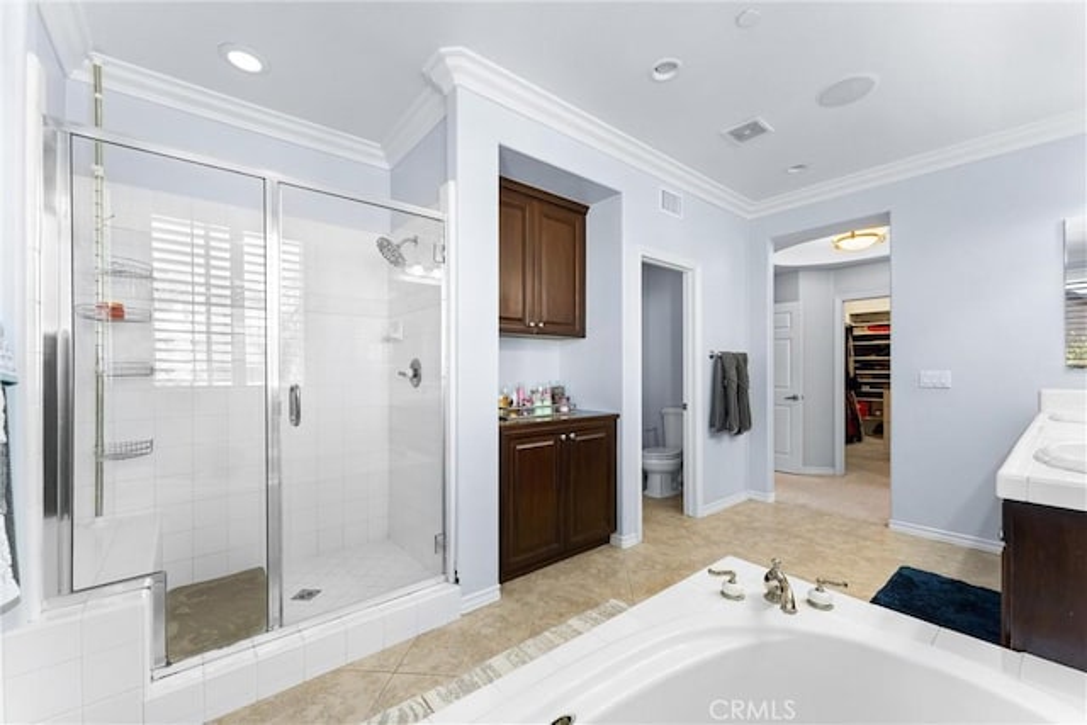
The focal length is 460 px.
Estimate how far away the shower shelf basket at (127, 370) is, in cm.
220.1
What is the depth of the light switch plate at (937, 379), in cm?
314.5
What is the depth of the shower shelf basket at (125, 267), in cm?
213.7
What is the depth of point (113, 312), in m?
2.08
